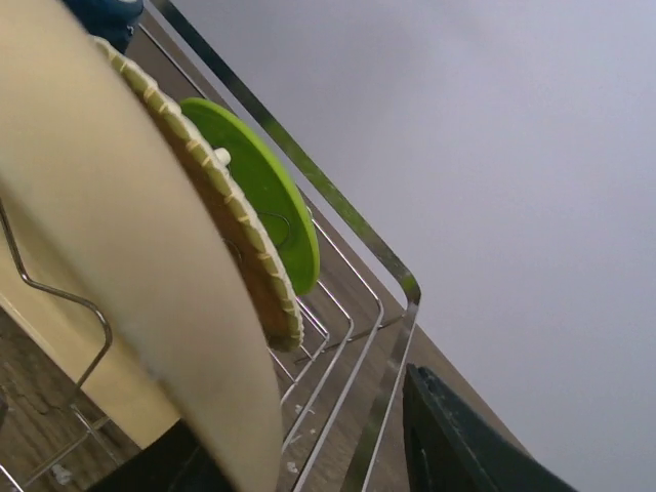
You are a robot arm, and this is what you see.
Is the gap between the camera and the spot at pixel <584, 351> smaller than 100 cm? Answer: Yes
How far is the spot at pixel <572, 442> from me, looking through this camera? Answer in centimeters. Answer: The distance between the lens and the spot at pixel <572, 442> is 52.6 cm.
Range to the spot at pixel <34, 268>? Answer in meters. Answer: The camera sees the spot at pixel <34, 268> at a depth of 0.134 m.
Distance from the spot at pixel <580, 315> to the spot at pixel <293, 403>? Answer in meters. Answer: Measured point to point, the spot at pixel <293, 403> and the spot at pixel <580, 315> are 0.384 m apart.
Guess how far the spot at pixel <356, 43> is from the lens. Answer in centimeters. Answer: Seen from the camera, the spot at pixel <356, 43> lies at a depth of 49.8 cm.
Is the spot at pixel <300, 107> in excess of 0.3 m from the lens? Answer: Yes
